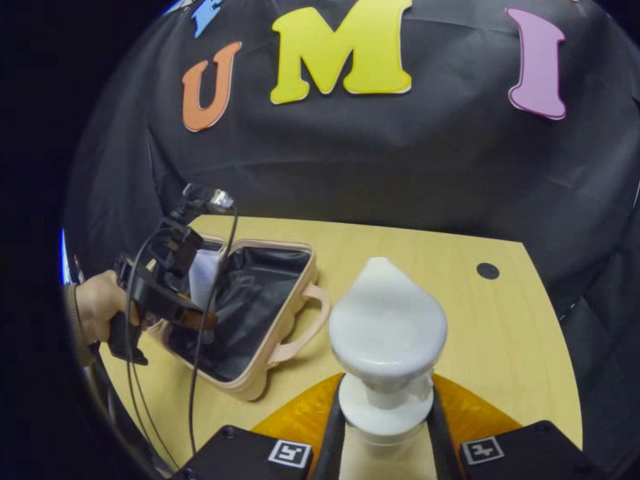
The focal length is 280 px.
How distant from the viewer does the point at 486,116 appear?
0.499 m

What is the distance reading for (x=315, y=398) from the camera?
0.349 feet

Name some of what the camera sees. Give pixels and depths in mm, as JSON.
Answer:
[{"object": "open pink-trimmed suitcase", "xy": [269, 360], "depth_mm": 358}]

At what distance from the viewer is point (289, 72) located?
58.1 centimetres

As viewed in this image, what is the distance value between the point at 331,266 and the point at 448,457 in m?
0.541

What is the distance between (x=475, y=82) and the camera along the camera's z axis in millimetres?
460

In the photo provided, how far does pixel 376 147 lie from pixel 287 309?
1.514 feet

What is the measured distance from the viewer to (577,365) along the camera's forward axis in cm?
66.7

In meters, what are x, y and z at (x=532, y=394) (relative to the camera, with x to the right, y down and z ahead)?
(0.307, 0.256, 0.261)

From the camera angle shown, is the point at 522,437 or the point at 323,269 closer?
the point at 522,437

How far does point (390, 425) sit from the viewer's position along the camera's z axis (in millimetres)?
85

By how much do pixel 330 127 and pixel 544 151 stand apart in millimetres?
532

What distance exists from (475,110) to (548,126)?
197 mm

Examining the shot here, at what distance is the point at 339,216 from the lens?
767 millimetres

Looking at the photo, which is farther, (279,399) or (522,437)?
(279,399)

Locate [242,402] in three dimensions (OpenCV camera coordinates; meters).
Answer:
(-0.132, 0.265, 0.342)

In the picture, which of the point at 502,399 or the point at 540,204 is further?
the point at 540,204

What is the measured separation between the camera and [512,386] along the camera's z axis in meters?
0.284
